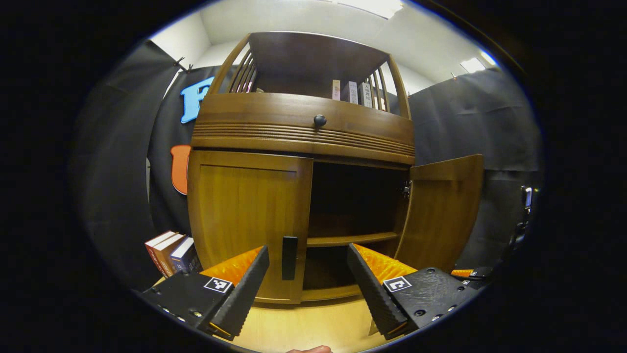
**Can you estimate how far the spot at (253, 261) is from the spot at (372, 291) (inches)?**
Somewhere around 3.6 in.

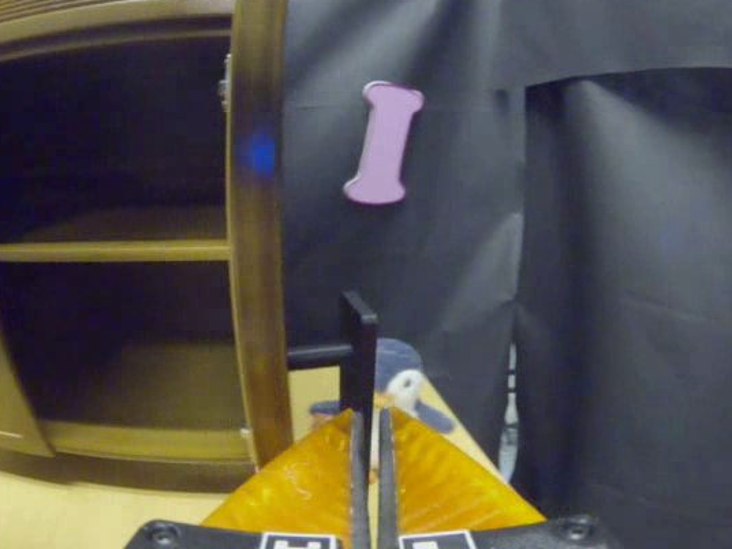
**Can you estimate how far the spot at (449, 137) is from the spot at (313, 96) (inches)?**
Somewhere around 14.2 in.

